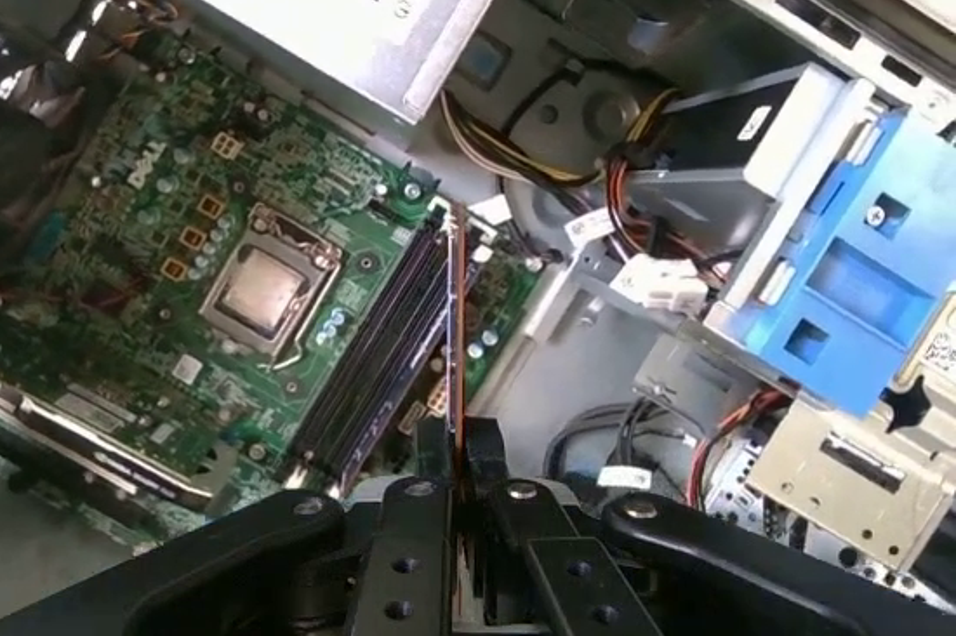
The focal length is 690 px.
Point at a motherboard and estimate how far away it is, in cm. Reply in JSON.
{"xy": [232, 259], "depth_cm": 34.5}
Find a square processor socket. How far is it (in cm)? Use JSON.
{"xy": [273, 278], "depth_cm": 34.6}
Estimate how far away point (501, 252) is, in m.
0.353
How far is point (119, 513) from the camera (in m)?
0.355
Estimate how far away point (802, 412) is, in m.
0.210
